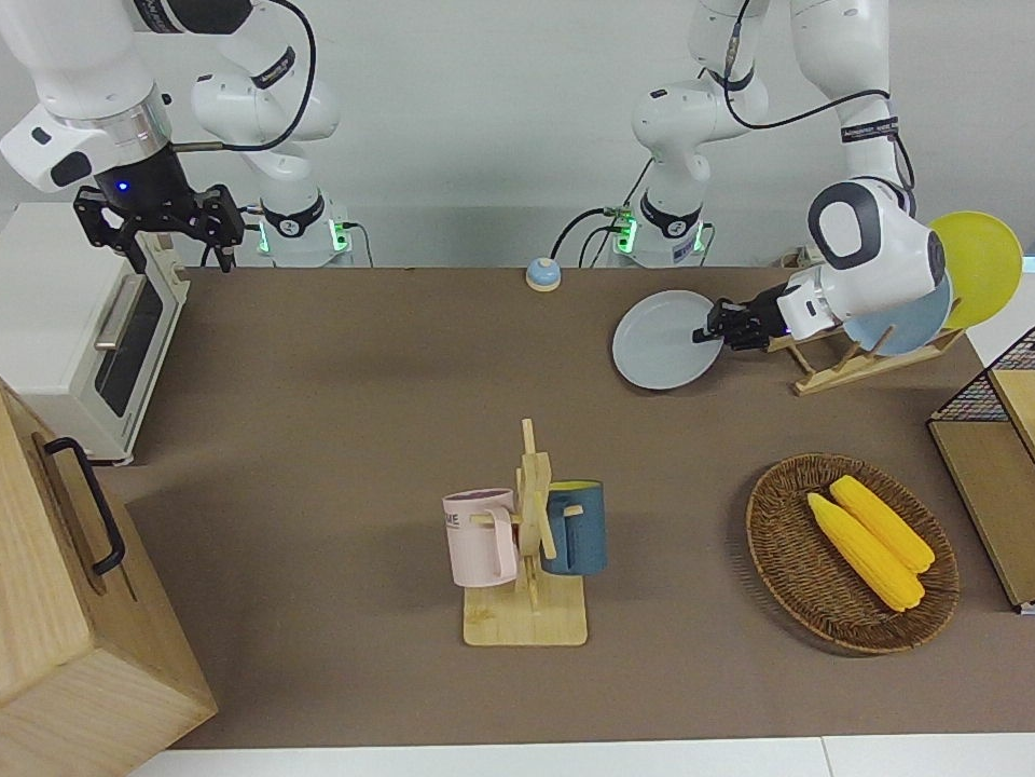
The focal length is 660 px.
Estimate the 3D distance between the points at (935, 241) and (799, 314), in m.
0.174
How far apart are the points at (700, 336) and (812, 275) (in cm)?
20.3
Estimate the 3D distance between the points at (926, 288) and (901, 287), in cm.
2.9
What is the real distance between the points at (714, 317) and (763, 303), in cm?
7.6
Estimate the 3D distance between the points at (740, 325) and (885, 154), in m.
0.295
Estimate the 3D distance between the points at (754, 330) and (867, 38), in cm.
40.5
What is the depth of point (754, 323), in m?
1.008
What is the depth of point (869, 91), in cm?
86.6
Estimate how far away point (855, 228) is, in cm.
83.9
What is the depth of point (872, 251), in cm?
83.8
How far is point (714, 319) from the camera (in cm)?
101.9
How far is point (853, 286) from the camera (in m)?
0.871
